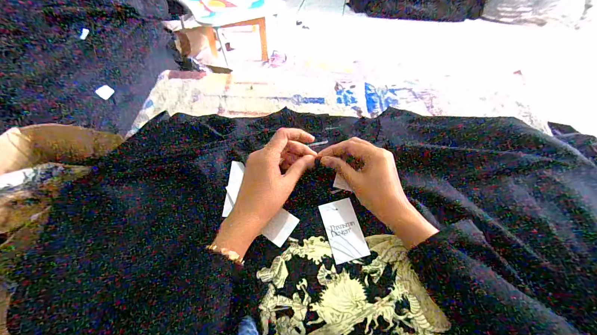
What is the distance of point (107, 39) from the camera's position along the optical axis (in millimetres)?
774

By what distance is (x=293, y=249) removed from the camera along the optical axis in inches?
14.52

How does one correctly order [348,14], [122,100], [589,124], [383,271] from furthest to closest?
[348,14] > [589,124] > [122,100] > [383,271]

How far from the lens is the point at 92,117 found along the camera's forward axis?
0.730 meters

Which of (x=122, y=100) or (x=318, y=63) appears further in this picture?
(x=318, y=63)

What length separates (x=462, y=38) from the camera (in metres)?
1.640

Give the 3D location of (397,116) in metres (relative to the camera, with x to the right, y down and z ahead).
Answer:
(0.156, -0.080, 0.450)

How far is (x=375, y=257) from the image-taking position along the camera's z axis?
0.358 meters

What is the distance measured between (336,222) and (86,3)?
834 mm

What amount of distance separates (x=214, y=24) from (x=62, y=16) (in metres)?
0.555

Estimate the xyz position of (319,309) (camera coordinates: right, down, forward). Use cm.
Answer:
(2.4, 16.4, 33.0)

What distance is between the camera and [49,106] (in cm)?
63.1

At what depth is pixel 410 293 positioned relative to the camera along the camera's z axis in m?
0.338

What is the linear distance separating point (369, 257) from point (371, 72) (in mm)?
1112

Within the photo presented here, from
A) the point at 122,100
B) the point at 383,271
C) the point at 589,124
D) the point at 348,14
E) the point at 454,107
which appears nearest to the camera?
the point at 383,271

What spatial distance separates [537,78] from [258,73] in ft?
4.029

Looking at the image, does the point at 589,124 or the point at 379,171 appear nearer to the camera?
the point at 379,171

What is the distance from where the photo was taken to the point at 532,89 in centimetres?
127.9

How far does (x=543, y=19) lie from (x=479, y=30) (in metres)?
0.310

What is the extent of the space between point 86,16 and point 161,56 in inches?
9.46

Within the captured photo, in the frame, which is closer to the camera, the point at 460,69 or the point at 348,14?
the point at 460,69

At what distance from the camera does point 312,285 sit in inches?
13.52

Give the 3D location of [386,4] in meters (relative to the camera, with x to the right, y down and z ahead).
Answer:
(0.584, -1.090, 1.908)
